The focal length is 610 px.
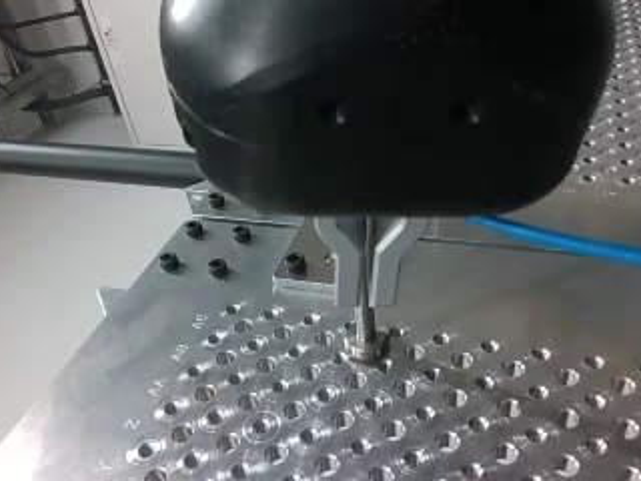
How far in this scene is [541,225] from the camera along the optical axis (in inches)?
12.54

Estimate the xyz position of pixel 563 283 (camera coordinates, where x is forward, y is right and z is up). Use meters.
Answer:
(0.282, 0.112, -0.020)

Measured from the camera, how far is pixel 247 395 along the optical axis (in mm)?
251

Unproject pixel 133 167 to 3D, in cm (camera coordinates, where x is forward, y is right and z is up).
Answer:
(49.8, -15.2, 5.9)

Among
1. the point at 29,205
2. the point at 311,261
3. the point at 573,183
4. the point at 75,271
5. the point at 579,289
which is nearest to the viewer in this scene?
the point at 579,289

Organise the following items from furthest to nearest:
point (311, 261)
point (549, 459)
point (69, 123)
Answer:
1. point (69, 123)
2. point (311, 261)
3. point (549, 459)

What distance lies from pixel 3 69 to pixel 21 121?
20.7cm

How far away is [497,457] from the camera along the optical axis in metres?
0.215

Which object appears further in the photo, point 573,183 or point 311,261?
point 573,183

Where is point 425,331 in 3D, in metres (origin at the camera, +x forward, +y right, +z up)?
(0.267, 0.046, -0.040)

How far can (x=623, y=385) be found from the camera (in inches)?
9.17

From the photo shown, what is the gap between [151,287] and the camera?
31.6 centimetres

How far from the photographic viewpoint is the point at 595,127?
1.282 feet

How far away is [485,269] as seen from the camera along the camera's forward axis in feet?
0.970

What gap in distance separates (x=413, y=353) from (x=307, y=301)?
6.1cm

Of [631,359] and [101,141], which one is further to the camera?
[101,141]

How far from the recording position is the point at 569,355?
0.247 metres

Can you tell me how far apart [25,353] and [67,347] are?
0.096 meters

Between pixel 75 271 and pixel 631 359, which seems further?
pixel 75 271

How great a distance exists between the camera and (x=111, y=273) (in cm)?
154.1

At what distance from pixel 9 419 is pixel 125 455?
116.5cm

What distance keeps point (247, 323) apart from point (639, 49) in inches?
15.33

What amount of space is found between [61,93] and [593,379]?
231.8cm
